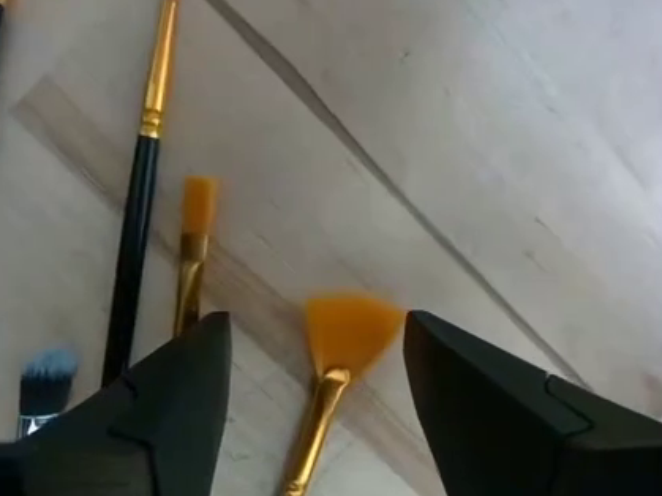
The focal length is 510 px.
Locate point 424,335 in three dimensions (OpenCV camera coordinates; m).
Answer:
(0.017, 0.017, 0.100)

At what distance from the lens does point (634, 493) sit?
2.07 inches

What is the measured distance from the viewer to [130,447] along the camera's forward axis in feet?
0.18

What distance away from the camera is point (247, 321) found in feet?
0.35

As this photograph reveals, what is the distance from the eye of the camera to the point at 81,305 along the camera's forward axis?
0.10 m

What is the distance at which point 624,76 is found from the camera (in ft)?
0.40

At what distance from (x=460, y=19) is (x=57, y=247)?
0.10m

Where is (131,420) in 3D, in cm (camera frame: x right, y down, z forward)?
(-2.4, 2.1, 6.0)

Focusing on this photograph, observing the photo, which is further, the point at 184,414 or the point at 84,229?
the point at 84,229

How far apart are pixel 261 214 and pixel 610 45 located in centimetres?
8.6

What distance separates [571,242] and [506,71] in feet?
0.13

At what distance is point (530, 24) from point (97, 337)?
11.3 cm

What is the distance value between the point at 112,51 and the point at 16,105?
0.069 ft

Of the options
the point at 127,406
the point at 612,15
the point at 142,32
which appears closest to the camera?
the point at 127,406

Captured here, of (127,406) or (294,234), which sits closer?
(127,406)

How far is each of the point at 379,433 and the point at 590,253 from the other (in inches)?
2.48

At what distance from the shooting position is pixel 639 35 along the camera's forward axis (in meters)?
0.12

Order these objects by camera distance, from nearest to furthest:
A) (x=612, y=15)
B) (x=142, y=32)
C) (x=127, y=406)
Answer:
(x=127, y=406) → (x=142, y=32) → (x=612, y=15)

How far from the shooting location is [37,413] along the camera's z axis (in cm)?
9.5

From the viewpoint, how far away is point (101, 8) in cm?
9.5

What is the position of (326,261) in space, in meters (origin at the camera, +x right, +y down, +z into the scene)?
(-0.001, 0.003, 0.109)

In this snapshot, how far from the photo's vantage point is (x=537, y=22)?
115mm
